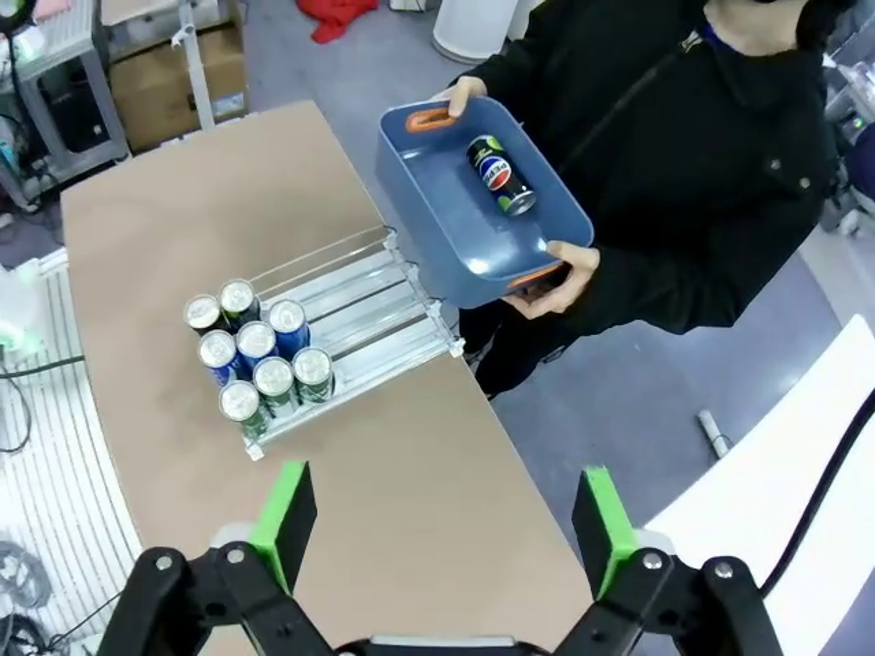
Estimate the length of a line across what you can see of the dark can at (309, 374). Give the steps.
Physical size ≈ 4.8 cm
Edges: (295, 377), (332, 372)
Size in the image = √((332 − 295)² + (377 − 372)²) = 37 px
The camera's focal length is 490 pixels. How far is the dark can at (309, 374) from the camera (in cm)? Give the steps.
Distance = focal length × physical size ÷ size in the image = 490 × 4.8 ÷ 37 = 63.6 cm
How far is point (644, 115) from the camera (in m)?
0.532
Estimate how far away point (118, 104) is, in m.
1.561
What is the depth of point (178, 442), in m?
0.677
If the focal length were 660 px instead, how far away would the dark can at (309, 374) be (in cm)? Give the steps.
Distance = focal length × physical size ÷ size in the image = 660 × 4.8 ÷ 37 = 85.6 cm
